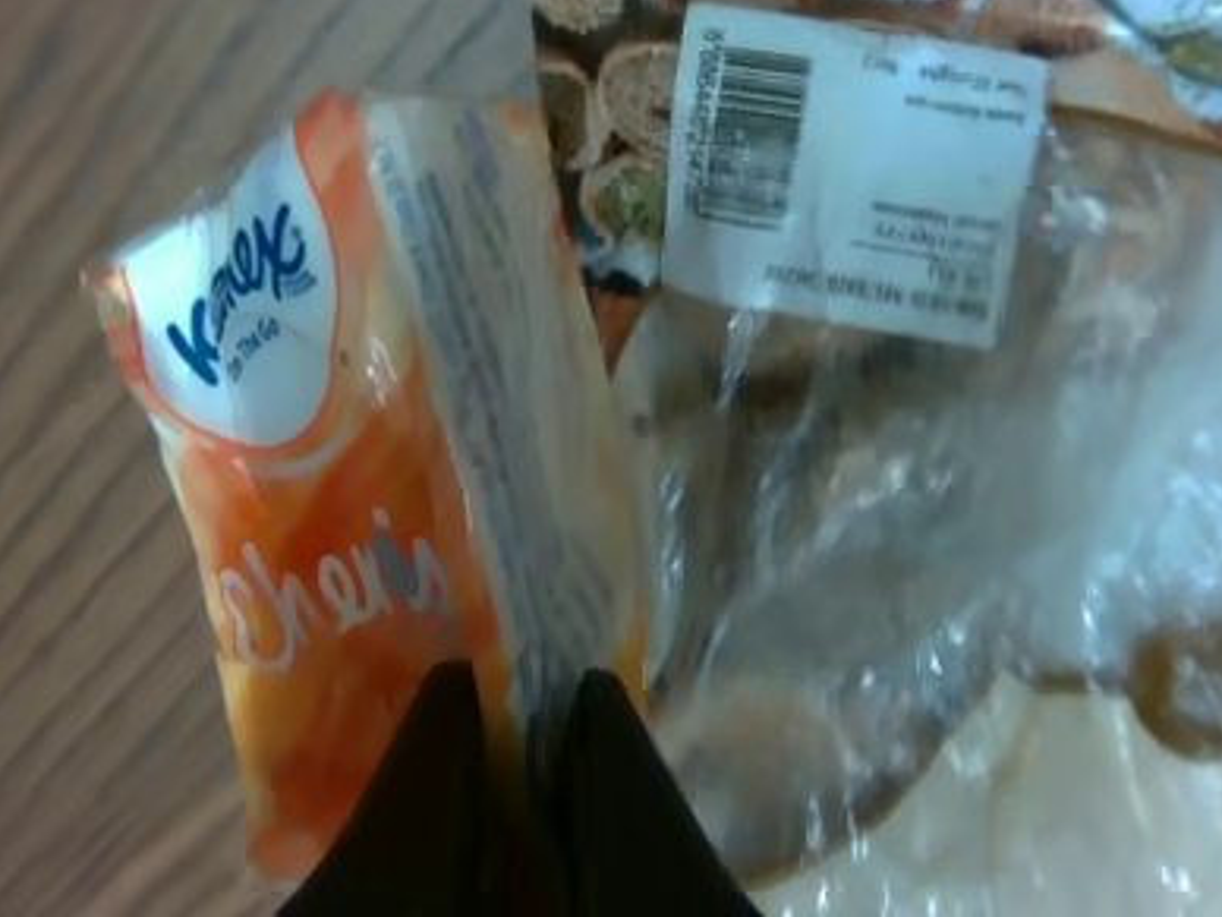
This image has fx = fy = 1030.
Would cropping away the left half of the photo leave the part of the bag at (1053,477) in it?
Yes.
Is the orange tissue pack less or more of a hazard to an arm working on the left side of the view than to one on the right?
More.
